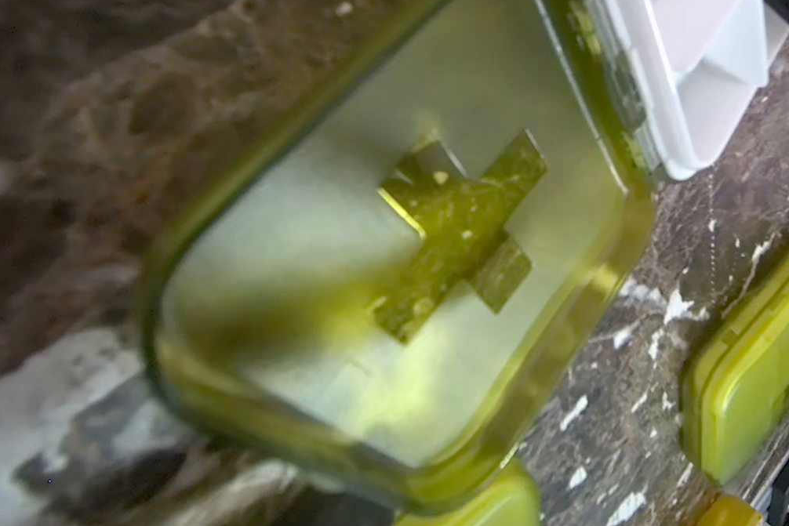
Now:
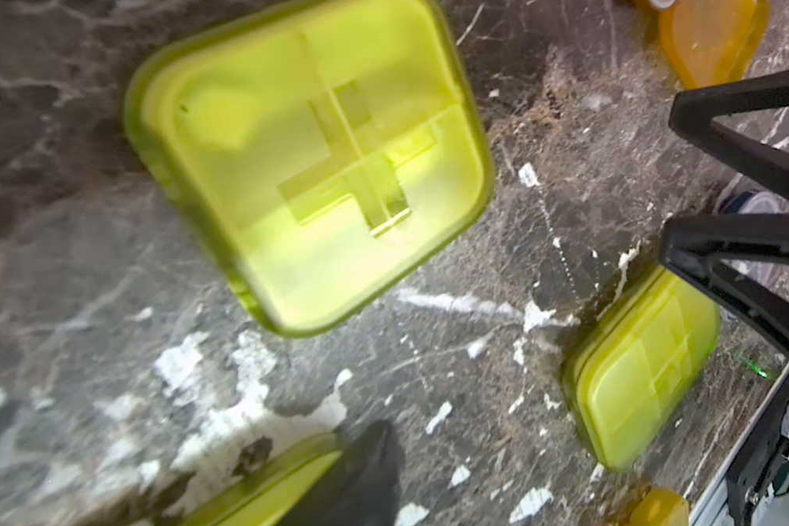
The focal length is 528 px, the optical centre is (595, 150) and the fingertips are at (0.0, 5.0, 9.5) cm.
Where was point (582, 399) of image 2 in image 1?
[706, 403]
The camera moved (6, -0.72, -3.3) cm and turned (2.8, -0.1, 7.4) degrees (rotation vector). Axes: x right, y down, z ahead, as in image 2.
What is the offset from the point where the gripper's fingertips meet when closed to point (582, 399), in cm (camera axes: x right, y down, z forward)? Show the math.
In image 1: (706, 403)
Lens distortion: small
With the camera's turn undone = (706, 403) rotated by (-2.8, 0.1, -7.4) degrees = (744, 418)
Parallax in x = 744 - 582 = 162 px
Pixels from centre = 744 - 595 = 149 px
Depth = (focal length × move right - pixels from centre × move ahead) / parallax = (528 × 6 - 149 × (-3.3)) / 162 = (3168 - (-491.7)) / 162 = 3659.7 / 162 = 22.6 cm
Right of the camera ≈ -0.6 cm
Down from the camera ≈ 10.0 cm
Offset = (right, down, depth) - fingertips = (-0.6, 10.0, 22.6) - (0.0, 5.0, 9.5) = (-0.6, 5.0, 13.1) cm
Between the fingers? no
